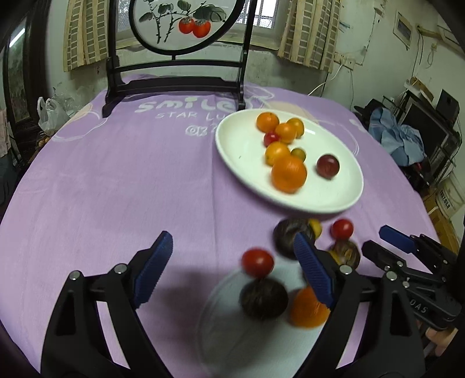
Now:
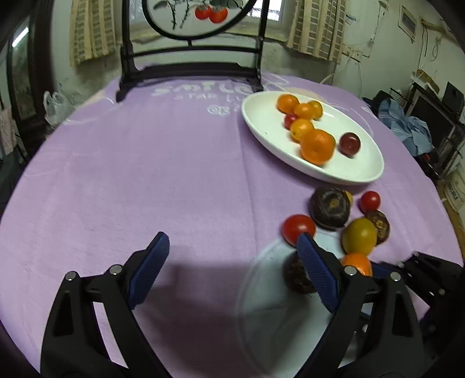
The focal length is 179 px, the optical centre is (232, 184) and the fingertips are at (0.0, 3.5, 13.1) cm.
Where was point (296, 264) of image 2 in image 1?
[251, 293]
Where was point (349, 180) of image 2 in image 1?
[320, 208]
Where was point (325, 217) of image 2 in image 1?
[288, 249]
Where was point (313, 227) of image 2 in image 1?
[271, 261]
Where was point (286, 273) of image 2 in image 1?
[243, 301]
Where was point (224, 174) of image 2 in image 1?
[193, 203]
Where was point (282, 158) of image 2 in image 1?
[249, 188]
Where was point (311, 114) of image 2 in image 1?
[292, 133]
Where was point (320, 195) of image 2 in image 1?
[283, 227]
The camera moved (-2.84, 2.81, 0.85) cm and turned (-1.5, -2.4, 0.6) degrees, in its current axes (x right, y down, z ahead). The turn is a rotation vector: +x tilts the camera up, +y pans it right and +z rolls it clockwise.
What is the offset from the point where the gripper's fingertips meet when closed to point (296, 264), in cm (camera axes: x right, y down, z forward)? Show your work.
Match in image 1: (251, 293)
Lens distortion: too large to triangulate
Depth by eye ≈ 12.4 cm
Right of the camera ≈ 5.1 cm
Down from the camera ≈ 6.2 cm
Offset = (right, down, depth) - fingertips = (5.1, 6.2, 12.4) - (0.0, 3.5, 13.1) = (5.1, 2.7, -0.7) cm
Is that point where the fingertips would close? no
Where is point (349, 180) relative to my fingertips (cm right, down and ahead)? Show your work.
Match in image 1: (320, 208)
Lens distortion: too large to triangulate
Depth by eye ≈ 16.8 cm
Right of the camera ≈ 13.1 cm
Down from the camera ≈ -0.5 cm
Offset = (right, down, depth) - fingertips = (13.1, -0.5, 16.8) - (0.0, 3.5, 13.1) = (13.1, -4.0, 3.7) cm
Is that point where the fingertips would close? no
